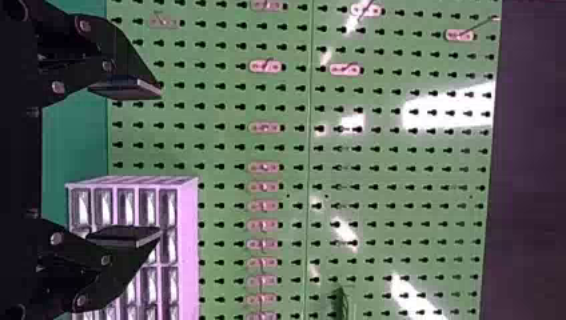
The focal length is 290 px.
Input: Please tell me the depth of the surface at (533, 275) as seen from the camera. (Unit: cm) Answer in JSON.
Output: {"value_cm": 172.8}
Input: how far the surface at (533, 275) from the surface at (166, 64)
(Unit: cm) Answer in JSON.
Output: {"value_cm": 227.1}
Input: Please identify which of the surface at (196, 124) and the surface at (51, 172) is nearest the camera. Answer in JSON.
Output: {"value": "surface at (51, 172)"}
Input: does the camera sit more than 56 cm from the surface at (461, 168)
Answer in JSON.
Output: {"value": true}
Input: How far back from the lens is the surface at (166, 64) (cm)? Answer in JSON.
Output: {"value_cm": 69.6}
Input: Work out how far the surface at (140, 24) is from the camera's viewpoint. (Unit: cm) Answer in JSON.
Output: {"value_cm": 70.1}
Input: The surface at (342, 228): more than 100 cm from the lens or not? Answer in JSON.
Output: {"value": false}
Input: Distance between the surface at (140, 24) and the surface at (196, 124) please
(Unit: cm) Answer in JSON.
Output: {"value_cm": 27.9}
